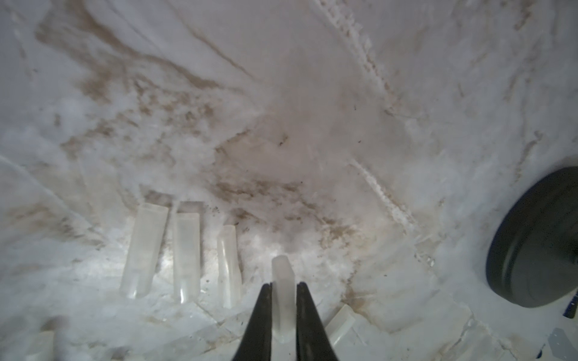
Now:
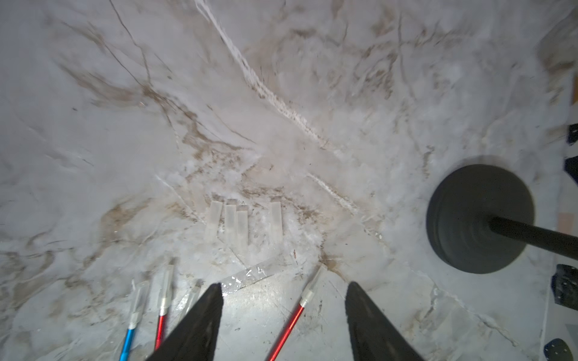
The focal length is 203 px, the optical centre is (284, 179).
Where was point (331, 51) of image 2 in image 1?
out of view
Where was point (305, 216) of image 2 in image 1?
[333, 235]
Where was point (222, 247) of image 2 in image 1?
[168, 292]
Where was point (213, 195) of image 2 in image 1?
[144, 191]
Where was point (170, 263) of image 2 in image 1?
[44, 328]
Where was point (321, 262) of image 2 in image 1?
[343, 302]
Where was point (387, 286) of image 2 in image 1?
[421, 322]
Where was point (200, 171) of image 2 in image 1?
[106, 131]
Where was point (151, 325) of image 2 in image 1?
out of view
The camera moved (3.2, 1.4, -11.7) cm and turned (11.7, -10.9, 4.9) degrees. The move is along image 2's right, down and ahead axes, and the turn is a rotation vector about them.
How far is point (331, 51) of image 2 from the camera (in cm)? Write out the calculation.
Same point in image 1: out of view, so can't triangulate
Depth by eye ≈ 20.9 cm
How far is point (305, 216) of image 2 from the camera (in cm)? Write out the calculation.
Same point in image 1: (333, 235)
Lens distortion: small
With the camera's turn undone = (333, 235) rotated by (-11.7, 10.9, -4.9) degrees = (390, 282)
Shift in x = 390 − 305 = 85 px
Pixels from centre = 390 − 284 = 106 px
Depth = (focal length × move right − pixels from centre × move ahead) ÷ shift = (203 × 3.2 − 106 × (-11.7)) ÷ 85 = (649.6 − (-1240.2)) ÷ 85 = 1889.8 ÷ 85 = 22.2 cm
